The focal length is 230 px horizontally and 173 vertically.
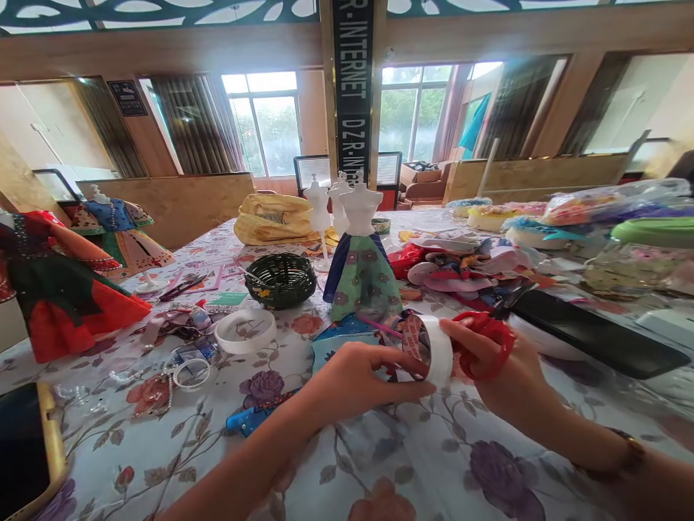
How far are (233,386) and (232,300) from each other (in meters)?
0.19

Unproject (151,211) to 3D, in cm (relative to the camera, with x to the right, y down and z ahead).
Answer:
(-241.9, -80.9, 266.5)

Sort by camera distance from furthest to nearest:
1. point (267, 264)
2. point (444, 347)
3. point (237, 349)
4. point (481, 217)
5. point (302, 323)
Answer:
point (481, 217) → point (267, 264) → point (302, 323) → point (237, 349) → point (444, 347)

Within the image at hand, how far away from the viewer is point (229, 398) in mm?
232

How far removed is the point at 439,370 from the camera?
7.85 inches

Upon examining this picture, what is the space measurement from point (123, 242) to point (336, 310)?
17.13 inches

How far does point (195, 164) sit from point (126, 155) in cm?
62.1

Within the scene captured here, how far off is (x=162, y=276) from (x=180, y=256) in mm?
142

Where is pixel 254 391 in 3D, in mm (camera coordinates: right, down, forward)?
(-102, 191, 241)

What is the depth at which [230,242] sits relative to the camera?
31.08 inches

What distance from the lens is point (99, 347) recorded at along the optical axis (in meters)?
0.30

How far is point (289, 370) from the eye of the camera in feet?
0.88

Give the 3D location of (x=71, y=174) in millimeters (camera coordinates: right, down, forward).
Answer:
(-2950, -1229, 2250)

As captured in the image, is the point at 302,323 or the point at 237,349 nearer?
the point at 237,349

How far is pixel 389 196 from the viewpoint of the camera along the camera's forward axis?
3.14 m

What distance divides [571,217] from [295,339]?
68.5 cm

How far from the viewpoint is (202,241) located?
78.7cm

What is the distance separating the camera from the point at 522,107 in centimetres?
225.0

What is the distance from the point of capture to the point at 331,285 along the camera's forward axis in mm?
369

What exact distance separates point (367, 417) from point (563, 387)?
8.18 inches

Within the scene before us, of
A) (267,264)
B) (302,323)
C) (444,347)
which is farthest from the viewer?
(267,264)

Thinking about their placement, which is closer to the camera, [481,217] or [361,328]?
[361,328]

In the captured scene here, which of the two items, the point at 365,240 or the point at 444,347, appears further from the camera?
the point at 365,240
